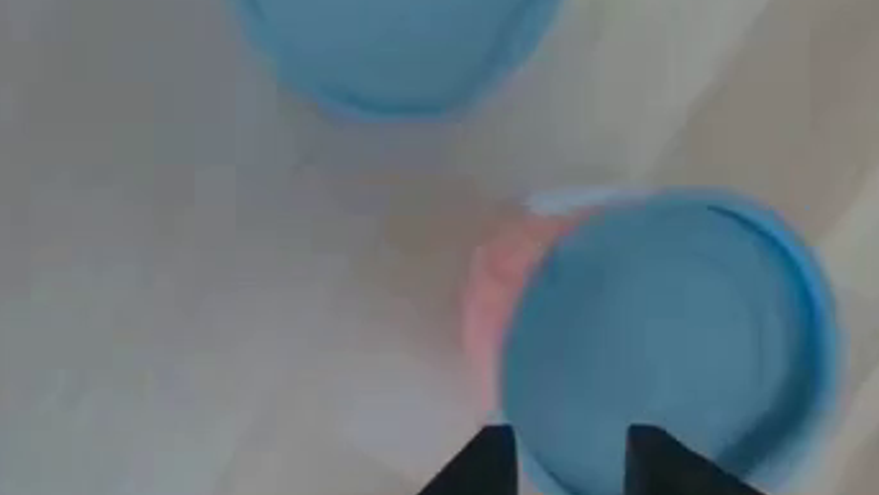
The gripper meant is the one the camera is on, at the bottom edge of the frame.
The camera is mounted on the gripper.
Prompt: Is the can @ (667,365) leftward or rightward of the gripper? Reply in plain English.
Response: To reach the can @ (667,365), the hand has to go right.

Prompt: tcp to the can @ (667,365) along the approach axis, how far
Reply in plain English.
Response: Ignoring sideways offset, the can @ (667,365) is ahead of the fingertips along the gripper's pointing direction by 4.8 cm.

